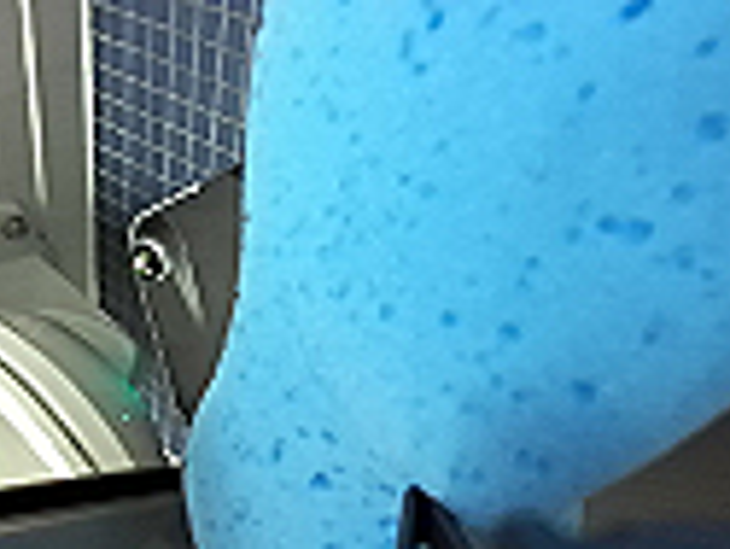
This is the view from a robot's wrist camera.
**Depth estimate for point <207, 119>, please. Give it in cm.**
Approximately 85.2 cm

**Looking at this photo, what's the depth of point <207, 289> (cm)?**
Approximately 55.1 cm

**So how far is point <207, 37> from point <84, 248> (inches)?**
Approximately 23.4 in

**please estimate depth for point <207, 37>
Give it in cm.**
Approximately 79.0 cm

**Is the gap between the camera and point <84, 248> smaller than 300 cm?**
Yes

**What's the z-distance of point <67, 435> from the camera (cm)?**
Approximately 56.4 cm

